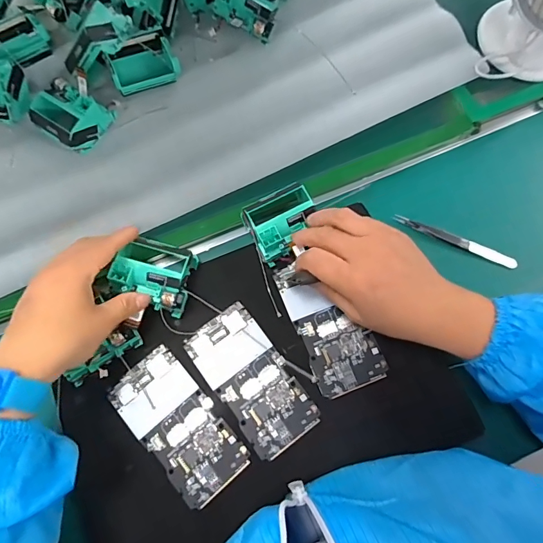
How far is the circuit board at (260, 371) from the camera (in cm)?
37.7
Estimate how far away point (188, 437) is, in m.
0.365
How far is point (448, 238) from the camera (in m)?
0.418
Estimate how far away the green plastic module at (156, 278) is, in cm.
38.6
